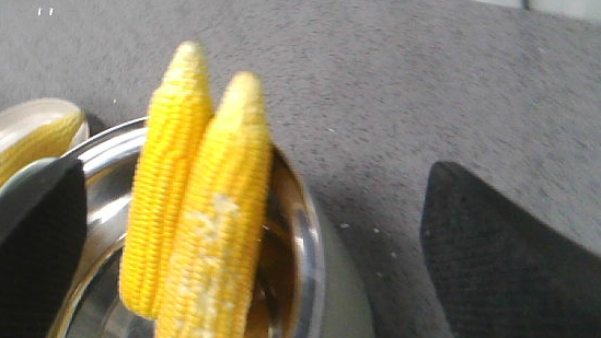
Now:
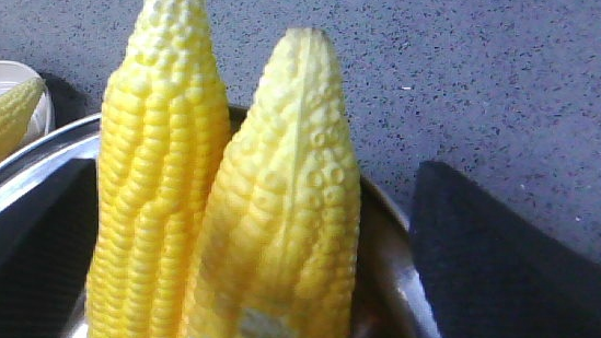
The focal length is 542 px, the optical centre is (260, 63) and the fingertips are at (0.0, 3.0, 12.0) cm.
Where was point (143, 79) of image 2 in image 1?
[173, 91]
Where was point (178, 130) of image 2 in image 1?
[188, 117]
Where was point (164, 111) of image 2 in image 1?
[182, 106]
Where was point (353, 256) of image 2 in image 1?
[265, 176]
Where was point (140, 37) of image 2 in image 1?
[172, 73]
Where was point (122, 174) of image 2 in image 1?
[159, 137]
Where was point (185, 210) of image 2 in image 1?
[187, 158]
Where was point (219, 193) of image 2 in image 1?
[205, 143]
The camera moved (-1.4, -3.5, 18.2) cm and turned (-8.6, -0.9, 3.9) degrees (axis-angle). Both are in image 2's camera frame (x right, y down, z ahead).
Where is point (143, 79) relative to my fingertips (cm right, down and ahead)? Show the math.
In image 1: (173, 91)
Lens distortion: small
With the camera's turn undone = (173, 91) rotated by (8.6, 0.9, -3.9) degrees = (181, 15)
Parallax in y = 15 - 79 = -64 px
Pixels from centre = 15 - 63 = -48 px
Depth = (focal length * move down - pixels from centre * move ahead) / parallax = (542 * (-3.5) - (-48) * 18.2) / (-64) = (-1897 - (-873.6)) / (-64) = -1023.4 / (-64) = 16.0 cm
Right of the camera = (x - centre x) * depth / focal length = (143 - 260) * 16.0 / 542 = -3.5 cm
Down from the camera = (y - centre y) * depth / focal length = (79 - 63) * 16.0 / 542 = 0.5 cm
From the fingertips = (right, down, depth) - fingertips = (-3.5, 0.5, 16.0) - (0.0, 3.0, 12.0) = (-3.5, -2.5, 4.0) cm
Between the fingers? no
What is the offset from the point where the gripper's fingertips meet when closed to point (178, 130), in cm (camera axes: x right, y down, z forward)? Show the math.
In image 1: (188, 117)
Lens distortion: small
With the camera's turn undone = (188, 117) rotated by (8.6, 0.9, -3.9) degrees = (198, 40)
Parallax in y = 40 - 130 = -90 px
Pixels from centre = 40 - 63 = -23 px
Depth = (focal length * move down - pixels from centre * move ahead) / parallax = (542 * (-3.5) - (-23) * 18.2) / (-90) = (-1897 - (-418.6)) / (-90) = -1478.4 / (-90) = 16.4 cm
Right of the camera = (x - centre x) * depth / focal length = (178 - 260) * 16.4 / 542 = -2.5 cm
Down from the camera = (y - centre y) * depth / focal length = (130 - 63) * 16.4 / 542 = 2.0 cm
From the fingertips = (right, down, depth) - fingertips = (-2.5, 2.0, 16.4) - (0.0, 3.0, 12.0) = (-2.5, -1.0, 4.4) cm
Between the fingers? no
